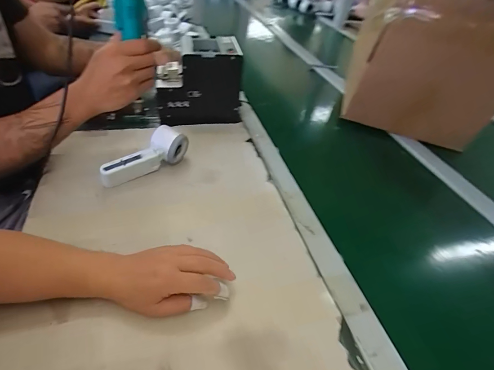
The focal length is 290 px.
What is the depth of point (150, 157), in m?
0.492
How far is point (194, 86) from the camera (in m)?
0.602
